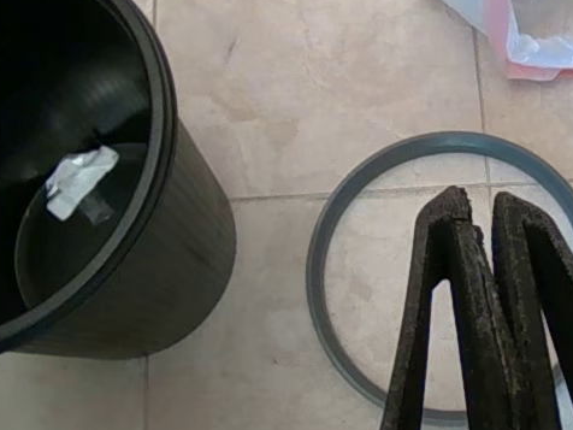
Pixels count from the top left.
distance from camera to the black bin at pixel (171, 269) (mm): 525
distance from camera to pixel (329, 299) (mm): 669
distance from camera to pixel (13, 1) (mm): 547
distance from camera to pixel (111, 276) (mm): 440
